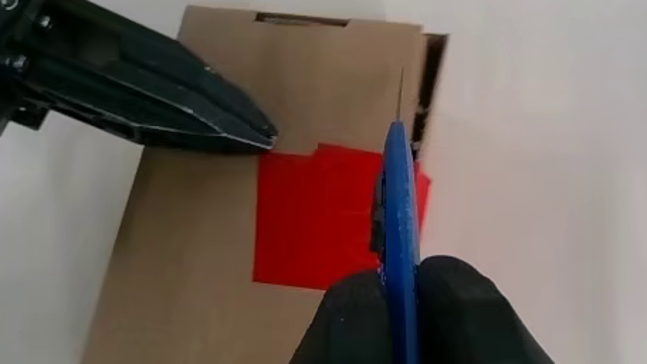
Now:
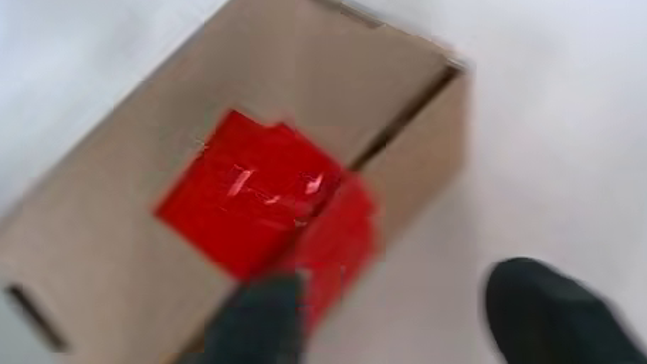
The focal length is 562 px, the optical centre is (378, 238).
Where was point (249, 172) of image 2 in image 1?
moved
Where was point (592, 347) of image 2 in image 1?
on the gripper
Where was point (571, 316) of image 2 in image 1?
on the gripper
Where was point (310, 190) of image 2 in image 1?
moved
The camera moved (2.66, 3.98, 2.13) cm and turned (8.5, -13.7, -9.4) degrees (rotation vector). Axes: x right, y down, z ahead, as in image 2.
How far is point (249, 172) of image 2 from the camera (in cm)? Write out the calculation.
Match in image 1: it moved, so can't triangulate
Depth by eye ≈ 14.1 cm
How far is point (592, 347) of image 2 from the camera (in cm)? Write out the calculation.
Match in image 1: it moves with the camera, so can't triangulate
Depth by eye ≈ 6.7 cm
